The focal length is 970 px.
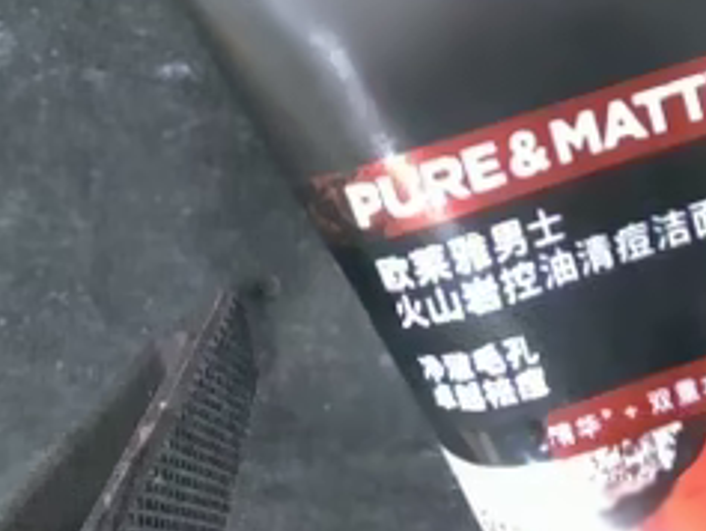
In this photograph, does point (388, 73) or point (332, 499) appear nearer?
point (388, 73)

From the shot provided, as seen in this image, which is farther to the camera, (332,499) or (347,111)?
(332,499)

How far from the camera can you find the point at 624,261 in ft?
0.333

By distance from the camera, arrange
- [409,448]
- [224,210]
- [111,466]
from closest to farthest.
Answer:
[111,466] → [224,210] → [409,448]

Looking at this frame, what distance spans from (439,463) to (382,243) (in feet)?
0.203

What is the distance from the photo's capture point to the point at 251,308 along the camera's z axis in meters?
0.136

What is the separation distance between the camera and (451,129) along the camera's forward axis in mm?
100

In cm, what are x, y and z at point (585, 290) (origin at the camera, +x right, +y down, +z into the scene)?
(2.5, 0.3, 10.2)

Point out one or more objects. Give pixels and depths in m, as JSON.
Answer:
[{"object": "black face-wash tube", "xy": [555, 261], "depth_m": 0.102}]

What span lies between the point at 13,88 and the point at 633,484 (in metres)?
0.083

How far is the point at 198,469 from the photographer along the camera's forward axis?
4.19 inches

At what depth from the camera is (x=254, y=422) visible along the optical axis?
146 millimetres

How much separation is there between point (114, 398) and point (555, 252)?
0.048 m

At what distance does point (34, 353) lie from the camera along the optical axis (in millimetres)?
136

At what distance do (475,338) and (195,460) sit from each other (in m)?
0.032

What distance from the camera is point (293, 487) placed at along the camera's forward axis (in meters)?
0.154

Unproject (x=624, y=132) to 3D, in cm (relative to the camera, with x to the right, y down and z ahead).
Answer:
(2.9, -1.4, 10.0)

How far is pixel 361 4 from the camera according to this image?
3.91 inches
